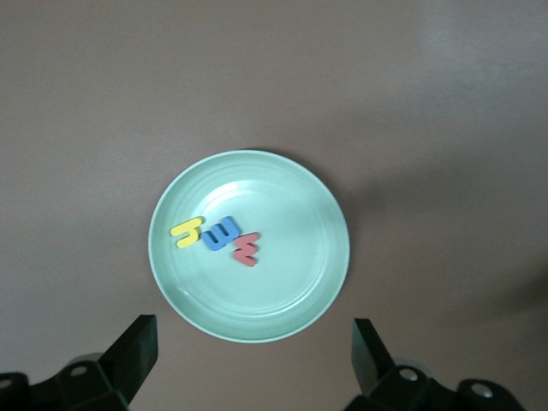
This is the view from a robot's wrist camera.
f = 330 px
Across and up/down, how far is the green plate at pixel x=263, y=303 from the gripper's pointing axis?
Left 4 mm, then down 57 mm.
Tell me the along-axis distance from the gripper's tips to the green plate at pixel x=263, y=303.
Roughly 191 mm.
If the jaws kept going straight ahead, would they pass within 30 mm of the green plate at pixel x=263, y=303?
No.
